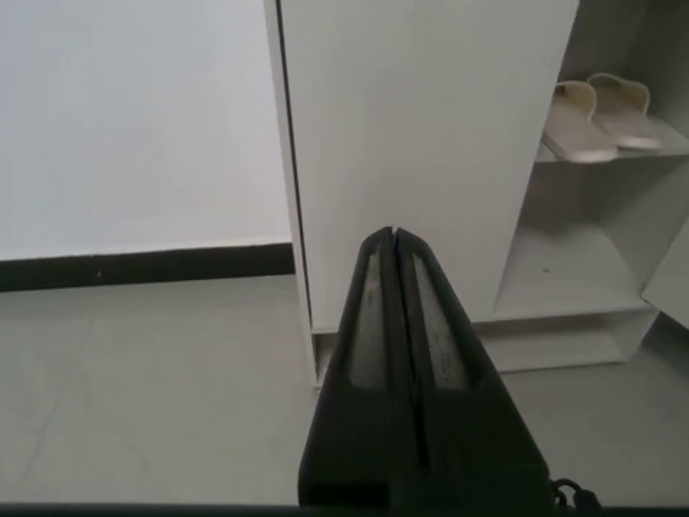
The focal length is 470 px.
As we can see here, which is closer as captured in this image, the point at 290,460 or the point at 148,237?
the point at 290,460

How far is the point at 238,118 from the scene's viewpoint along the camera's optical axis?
2.595 ft

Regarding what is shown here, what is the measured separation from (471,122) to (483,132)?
19mm

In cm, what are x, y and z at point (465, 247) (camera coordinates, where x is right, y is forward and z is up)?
(16.0, 61.8, 1.4)

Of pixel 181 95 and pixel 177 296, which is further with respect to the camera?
pixel 177 296

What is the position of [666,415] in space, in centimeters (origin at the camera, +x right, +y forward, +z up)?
(54.0, 76.3, -26.4)

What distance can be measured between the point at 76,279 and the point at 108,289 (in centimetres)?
6.4

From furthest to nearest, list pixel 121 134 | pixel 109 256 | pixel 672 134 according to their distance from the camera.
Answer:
pixel 109 256 → pixel 121 134 → pixel 672 134

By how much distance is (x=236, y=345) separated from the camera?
883 millimetres

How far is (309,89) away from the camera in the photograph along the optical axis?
1.489 ft

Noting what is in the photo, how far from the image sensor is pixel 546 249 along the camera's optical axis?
32.46 inches

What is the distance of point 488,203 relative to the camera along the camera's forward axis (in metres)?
0.57

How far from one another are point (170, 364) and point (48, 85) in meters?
0.50

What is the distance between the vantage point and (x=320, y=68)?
0.44 m

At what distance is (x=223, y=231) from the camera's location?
0.94m

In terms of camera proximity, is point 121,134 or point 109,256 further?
point 109,256

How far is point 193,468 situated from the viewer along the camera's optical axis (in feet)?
2.37

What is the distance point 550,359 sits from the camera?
32.30 inches

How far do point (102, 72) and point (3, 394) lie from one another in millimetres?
578

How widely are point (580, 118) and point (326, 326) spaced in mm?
468

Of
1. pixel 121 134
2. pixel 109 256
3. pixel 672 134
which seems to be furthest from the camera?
pixel 109 256

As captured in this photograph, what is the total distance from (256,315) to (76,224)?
0.38 metres

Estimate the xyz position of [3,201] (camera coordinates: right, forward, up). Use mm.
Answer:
(-622, 863, 103)
